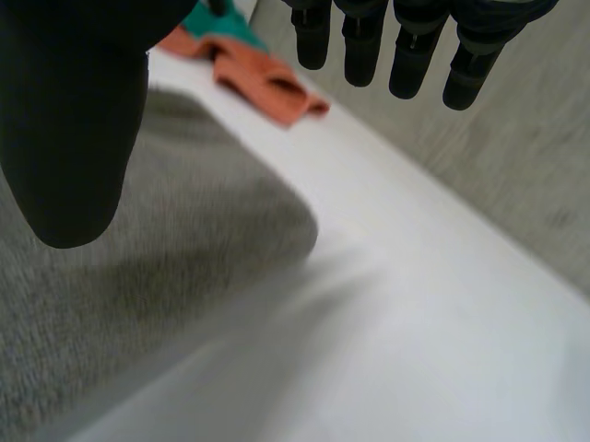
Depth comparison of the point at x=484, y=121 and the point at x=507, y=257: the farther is the point at x=484, y=121.
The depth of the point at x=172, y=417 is 15.2 cm.
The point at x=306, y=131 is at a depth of 50.1 cm.
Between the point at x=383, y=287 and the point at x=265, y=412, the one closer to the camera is the point at x=265, y=412.
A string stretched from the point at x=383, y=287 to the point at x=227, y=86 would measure 34.4 cm.
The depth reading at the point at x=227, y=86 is 48.8 cm.
